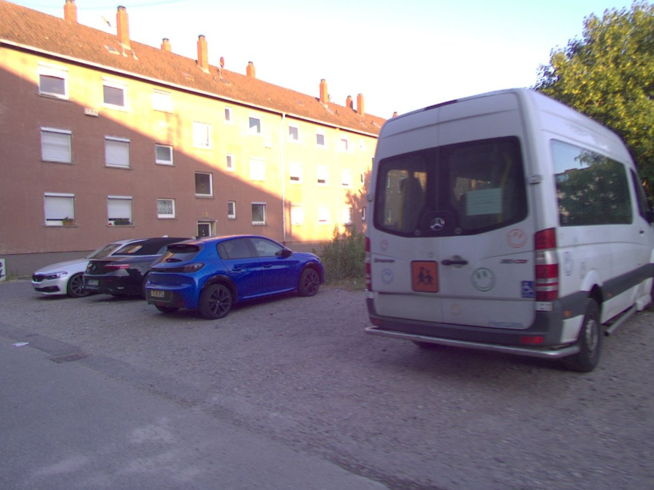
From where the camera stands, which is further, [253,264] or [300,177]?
[300,177]

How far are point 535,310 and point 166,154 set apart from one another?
2477 centimetres

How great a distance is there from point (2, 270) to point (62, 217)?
10.8 feet

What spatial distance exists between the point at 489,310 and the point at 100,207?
21678mm

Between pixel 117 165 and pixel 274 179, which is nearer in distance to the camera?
pixel 117 165

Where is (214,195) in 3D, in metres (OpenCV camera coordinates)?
(-6.48, -2.77, 27.07)

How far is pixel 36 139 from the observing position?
65.3 feet

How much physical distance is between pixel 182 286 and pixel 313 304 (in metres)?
2.62

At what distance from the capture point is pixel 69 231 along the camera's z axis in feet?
68.4

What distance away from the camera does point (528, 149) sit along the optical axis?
388 centimetres

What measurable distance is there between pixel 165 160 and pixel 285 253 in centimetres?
1758

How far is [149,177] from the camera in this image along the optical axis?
2391cm

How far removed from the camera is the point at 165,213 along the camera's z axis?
2494 centimetres

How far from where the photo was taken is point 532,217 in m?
3.86

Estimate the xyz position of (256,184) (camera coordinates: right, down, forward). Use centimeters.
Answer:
(-444, -369, 2957)

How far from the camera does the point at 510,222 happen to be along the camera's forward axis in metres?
3.94

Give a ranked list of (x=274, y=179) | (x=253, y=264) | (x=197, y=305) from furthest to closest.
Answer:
(x=274, y=179) > (x=253, y=264) > (x=197, y=305)

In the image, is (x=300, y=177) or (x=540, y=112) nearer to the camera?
(x=540, y=112)

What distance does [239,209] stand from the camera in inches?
1119

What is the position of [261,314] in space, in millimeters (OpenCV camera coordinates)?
(-1201, 1237, 8594)

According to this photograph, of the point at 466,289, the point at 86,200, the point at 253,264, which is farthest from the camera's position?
the point at 86,200

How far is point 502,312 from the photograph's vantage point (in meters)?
4.02

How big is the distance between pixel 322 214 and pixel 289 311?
85.7ft
